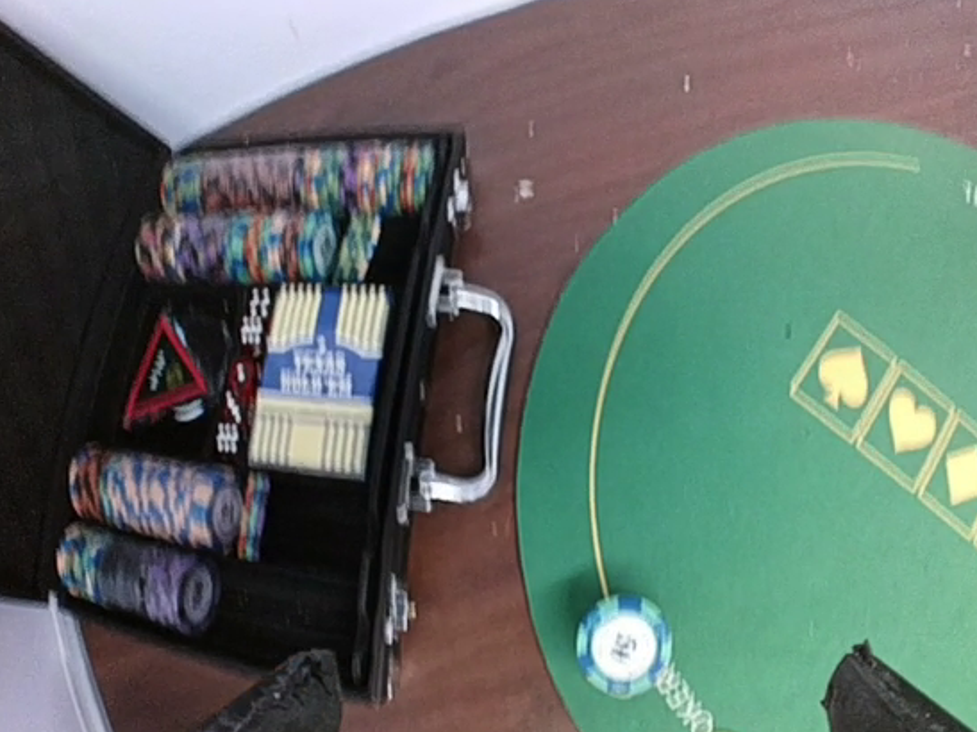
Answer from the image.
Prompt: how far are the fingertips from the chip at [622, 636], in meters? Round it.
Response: ~0.15 m

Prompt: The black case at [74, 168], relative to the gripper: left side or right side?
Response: Left

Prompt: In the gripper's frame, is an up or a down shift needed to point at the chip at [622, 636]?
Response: Down

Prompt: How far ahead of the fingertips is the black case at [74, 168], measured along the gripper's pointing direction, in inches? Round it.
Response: ~9 in

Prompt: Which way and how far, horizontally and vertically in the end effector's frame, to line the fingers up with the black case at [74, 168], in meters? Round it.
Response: Left 0.31 m, then up 0.10 m

